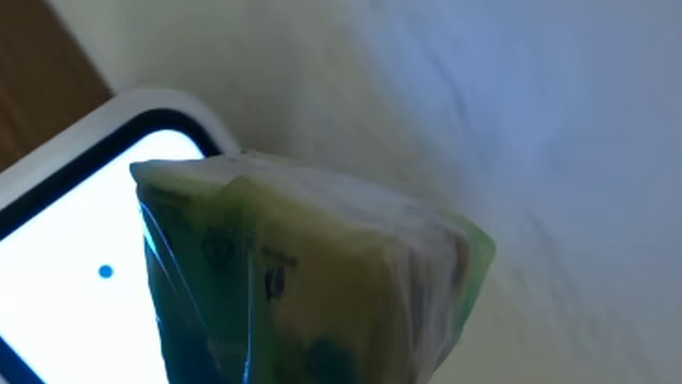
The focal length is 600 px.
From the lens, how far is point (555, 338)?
22.5 centimetres

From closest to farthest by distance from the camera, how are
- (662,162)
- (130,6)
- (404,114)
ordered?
(662,162) → (404,114) → (130,6)

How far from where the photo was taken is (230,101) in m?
0.233

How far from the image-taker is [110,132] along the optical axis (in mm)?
164

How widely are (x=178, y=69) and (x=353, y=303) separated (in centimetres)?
19.4

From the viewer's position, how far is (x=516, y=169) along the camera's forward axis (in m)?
0.196

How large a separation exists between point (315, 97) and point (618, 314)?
0.128 m

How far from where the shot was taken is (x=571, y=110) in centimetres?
17.9

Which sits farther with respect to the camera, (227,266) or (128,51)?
(128,51)

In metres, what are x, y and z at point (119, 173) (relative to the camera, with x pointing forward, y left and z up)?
(0.166, 0.062, 0.005)

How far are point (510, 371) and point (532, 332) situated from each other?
26mm

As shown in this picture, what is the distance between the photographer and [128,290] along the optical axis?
16.5cm

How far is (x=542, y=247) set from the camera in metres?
0.207

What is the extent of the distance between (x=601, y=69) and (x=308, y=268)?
0.437ft

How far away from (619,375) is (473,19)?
140mm

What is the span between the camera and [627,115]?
0.173 metres

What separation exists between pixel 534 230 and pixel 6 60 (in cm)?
20.6

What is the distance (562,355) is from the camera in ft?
0.746

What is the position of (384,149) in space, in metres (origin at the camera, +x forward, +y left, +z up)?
(0.214, -0.015, 0.015)

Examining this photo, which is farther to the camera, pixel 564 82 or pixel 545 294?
pixel 545 294

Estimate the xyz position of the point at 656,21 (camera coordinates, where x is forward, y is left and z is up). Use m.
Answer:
(0.158, -0.079, 0.042)

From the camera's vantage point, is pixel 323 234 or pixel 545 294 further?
pixel 545 294

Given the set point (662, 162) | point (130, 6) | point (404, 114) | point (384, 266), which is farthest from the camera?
point (130, 6)
